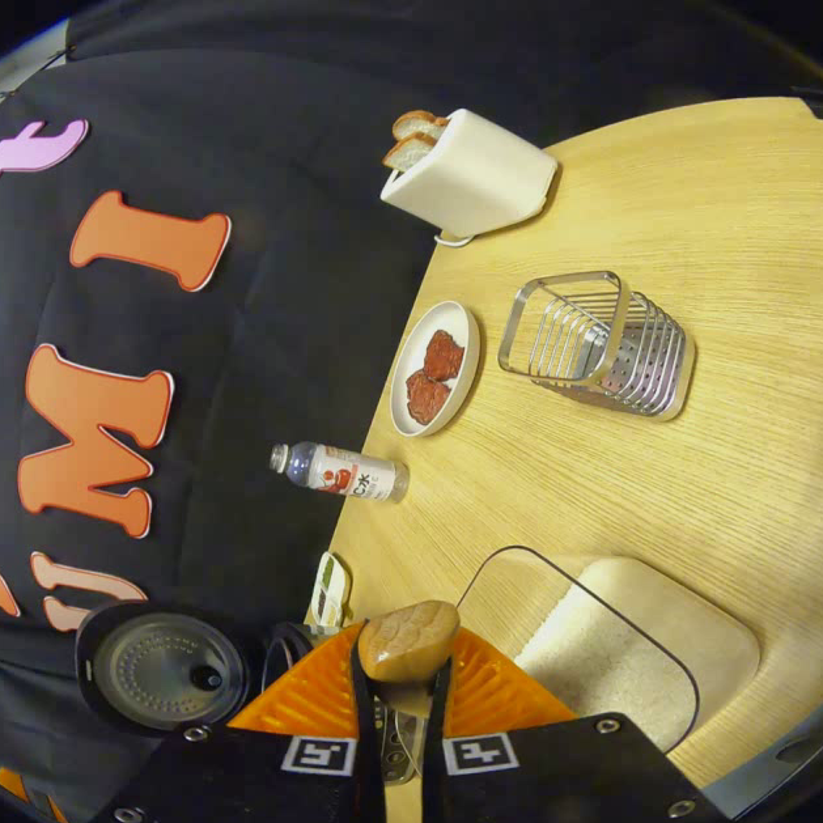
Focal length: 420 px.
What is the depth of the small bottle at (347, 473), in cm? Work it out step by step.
True size ≈ 18.0 cm
Edges: (272, 456), (404, 487)
Apparent size = √((404 - 272)² + (487 - 456)²) = 136 px
Distance = focal length × true size / apparent size = 420 × 18.0 / 136 = 55.6 cm
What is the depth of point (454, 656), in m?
0.109
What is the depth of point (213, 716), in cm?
35.4
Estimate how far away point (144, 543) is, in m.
0.704
